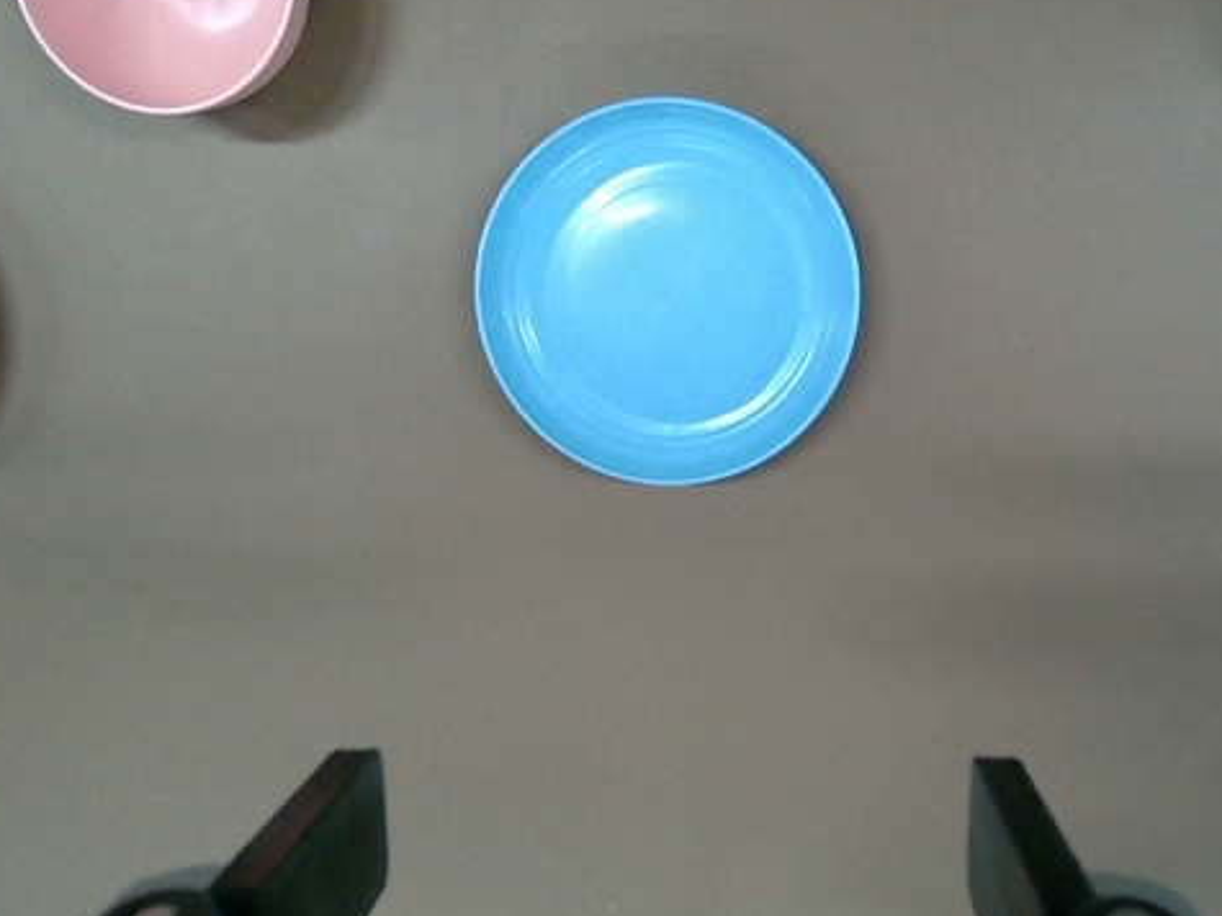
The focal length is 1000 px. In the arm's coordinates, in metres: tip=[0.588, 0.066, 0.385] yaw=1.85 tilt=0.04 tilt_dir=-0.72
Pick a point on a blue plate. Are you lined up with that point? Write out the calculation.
Blue plate: pixel (667, 292)
Going straight down, the gripper lands at: (751, 433)
Offset right in the image ≈ -0.044 m
Offset up in the image ≈ 0.075 m
Image right, in the arm's axes = (cos(yaw), sin(yaw)) = (cos(1.85), sin(1.85)) = (-0.276, 0.961)
Image up, in the arm's axes = (-sin(yaw), cos(yaw)) = (-0.961, -0.276)
Move = offset right × image right + offset up × image up = -0.044 × (-0.276, 0.961) + 0.075 × (-0.961, -0.276) = (-0.060, -0.063) m
Target = tip + move = (0.588, 0.066) + (-0.060, -0.063) = (0.528, 0.003) m
Distance to move = √((-0.060)² + (-0.063)²) = 0.087 m
Lined up (within 0.02 m)? 0.087 ≥ 0.02, so no
